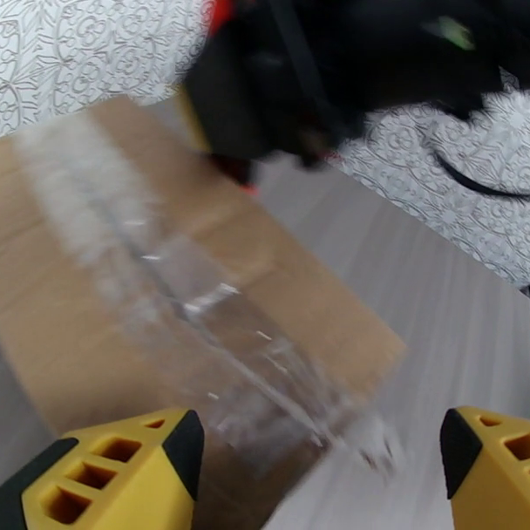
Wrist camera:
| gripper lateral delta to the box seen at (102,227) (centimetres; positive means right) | -9.3 |
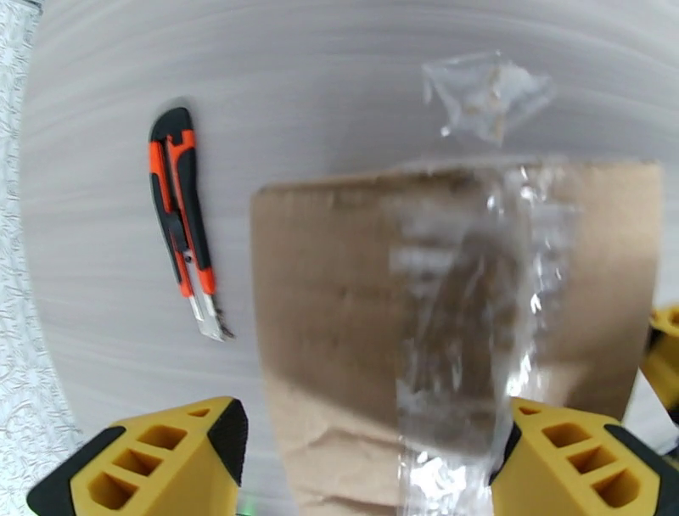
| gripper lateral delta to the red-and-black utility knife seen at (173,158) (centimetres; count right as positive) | -13.7 |
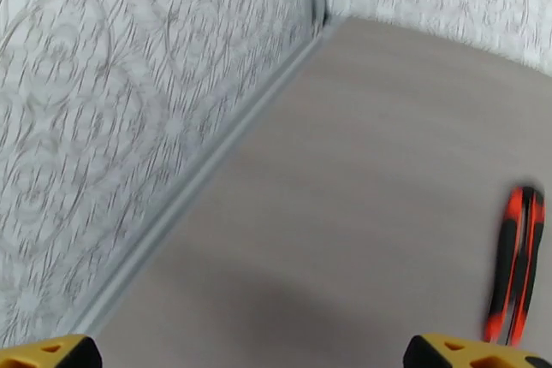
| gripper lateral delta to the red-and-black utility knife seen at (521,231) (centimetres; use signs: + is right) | +21.7 |
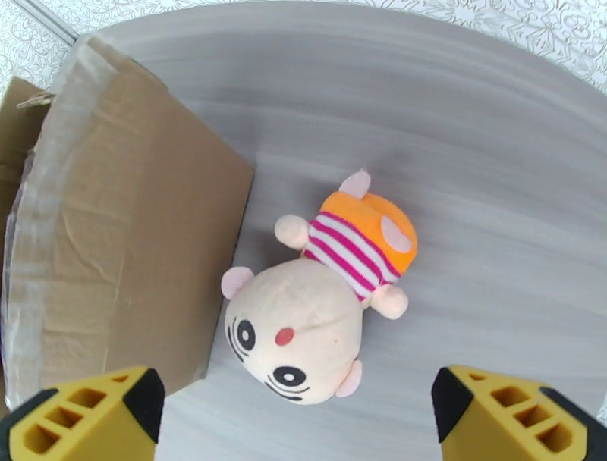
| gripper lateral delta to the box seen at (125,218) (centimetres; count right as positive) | -10.2 |
